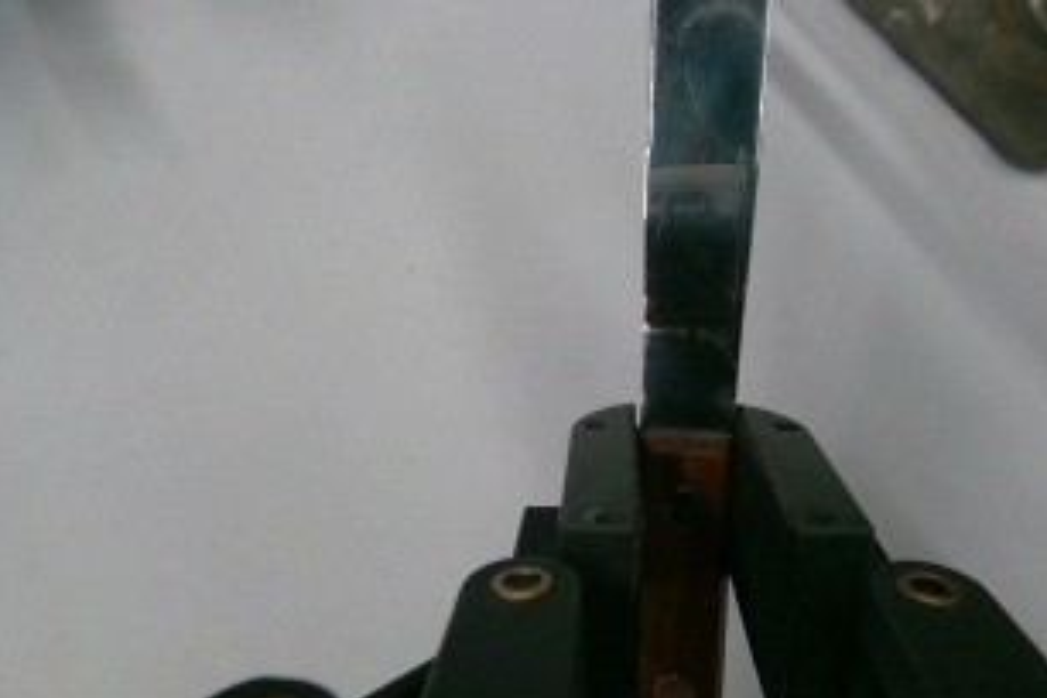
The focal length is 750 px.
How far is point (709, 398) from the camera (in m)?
0.09
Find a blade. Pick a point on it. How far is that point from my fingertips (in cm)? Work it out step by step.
Where the fingertips would meet: at (667, 454), depth: about 11.2 cm
Blade: at (706, 83), depth: about 7.8 cm
Forward = object depth - fingertip depth = 7.8 - 11.2 = -3.4 cm
Right of the fingertips: about 0.1 cm
Down from the fingertips: about -4.1 cm
Straight-line distance = sqrt(forward^2 + right^2 + down^2) = sqrt((-3.4)^2 + 0.1^2 + (-4.1)^2) = 5.3 cm
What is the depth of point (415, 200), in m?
0.19
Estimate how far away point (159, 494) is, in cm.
16.9
